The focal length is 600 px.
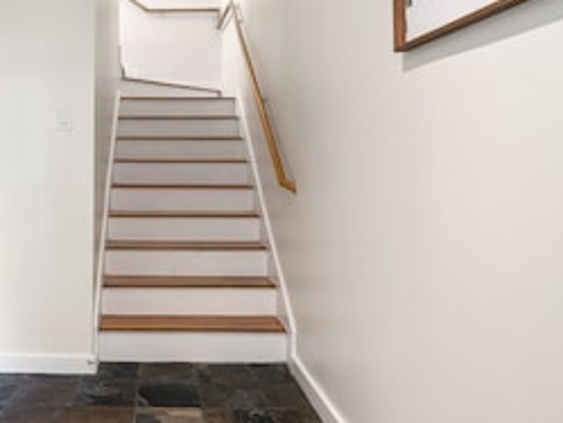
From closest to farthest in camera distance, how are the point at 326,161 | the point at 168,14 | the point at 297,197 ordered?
the point at 326,161
the point at 297,197
the point at 168,14

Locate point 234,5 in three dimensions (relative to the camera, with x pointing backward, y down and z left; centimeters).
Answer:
(-489, -173, 42)

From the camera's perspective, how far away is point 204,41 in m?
6.07

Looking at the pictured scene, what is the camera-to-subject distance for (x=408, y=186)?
5.67 ft

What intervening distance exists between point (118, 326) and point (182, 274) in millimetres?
563

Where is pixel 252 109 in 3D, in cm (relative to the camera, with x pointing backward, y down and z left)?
(-420, -72, 24)

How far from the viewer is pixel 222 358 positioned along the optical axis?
3023 mm

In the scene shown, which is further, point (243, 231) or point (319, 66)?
point (243, 231)

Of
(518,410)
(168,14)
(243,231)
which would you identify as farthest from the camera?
(168,14)

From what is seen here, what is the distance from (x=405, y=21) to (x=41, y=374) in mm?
2147

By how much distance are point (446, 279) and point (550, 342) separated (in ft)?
1.17

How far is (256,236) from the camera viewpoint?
12.0 feet

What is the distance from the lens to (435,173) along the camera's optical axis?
5.17ft

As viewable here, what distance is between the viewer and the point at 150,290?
3.10 meters

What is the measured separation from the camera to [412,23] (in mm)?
1619

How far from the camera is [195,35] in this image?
604 cm

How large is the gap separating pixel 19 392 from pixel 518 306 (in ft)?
6.67

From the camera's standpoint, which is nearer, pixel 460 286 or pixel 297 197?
pixel 460 286

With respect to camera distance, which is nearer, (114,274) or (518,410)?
(518,410)

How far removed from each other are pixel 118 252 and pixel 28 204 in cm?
73

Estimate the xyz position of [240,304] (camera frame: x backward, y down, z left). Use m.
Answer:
(-3.22, 0.47, 0.25)

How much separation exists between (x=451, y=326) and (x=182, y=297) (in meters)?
1.85

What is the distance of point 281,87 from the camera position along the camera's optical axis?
326cm
